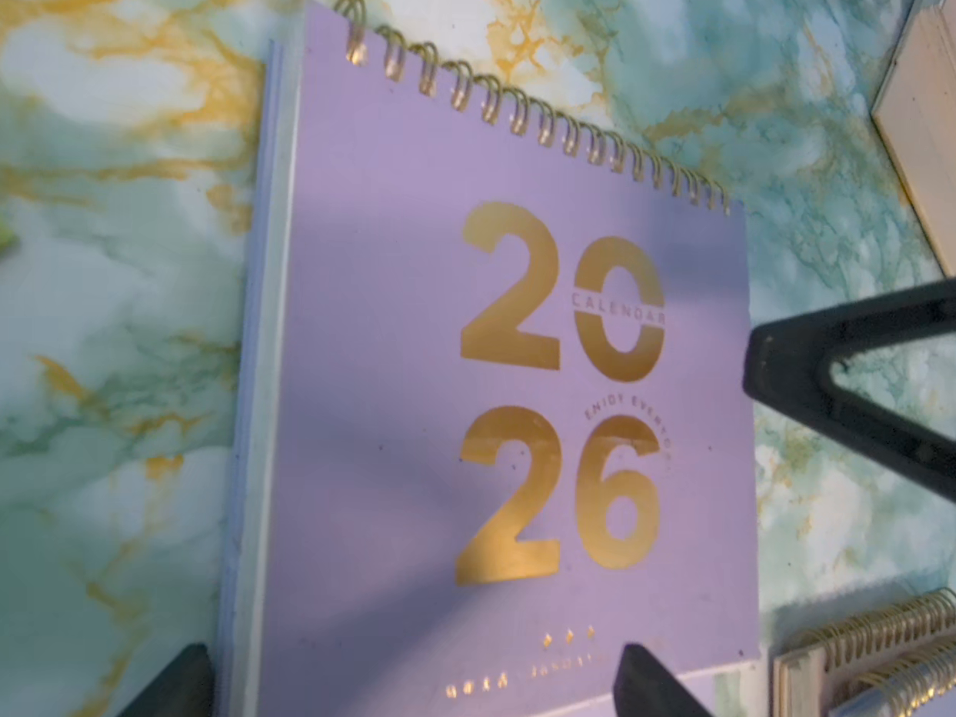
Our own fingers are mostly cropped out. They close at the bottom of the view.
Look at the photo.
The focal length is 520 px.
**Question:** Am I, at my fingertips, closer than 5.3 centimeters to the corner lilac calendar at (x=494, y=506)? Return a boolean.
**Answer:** true

